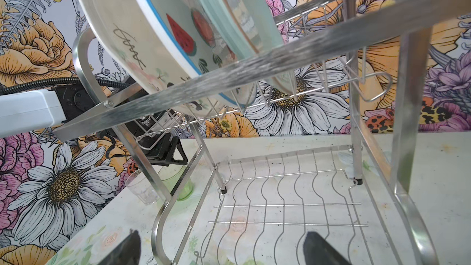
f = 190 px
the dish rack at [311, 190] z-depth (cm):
41.1
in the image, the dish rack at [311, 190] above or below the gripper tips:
above
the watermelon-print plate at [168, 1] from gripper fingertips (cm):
18.3
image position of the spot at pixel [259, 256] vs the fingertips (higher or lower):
lower
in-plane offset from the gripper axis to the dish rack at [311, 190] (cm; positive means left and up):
(-20.1, -19.7)
